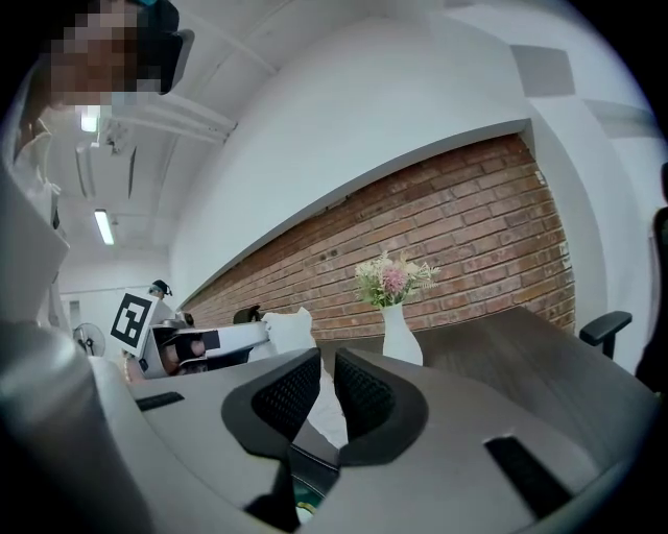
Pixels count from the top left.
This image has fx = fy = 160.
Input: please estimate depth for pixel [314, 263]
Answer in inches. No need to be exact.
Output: 33 in
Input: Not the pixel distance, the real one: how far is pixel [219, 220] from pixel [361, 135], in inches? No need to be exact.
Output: 49 in
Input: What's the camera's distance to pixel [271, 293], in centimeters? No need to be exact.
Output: 104 cm
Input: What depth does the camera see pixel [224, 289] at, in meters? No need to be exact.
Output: 1.44 m
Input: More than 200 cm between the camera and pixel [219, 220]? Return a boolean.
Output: false
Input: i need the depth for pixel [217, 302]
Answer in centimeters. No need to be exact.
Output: 157 cm
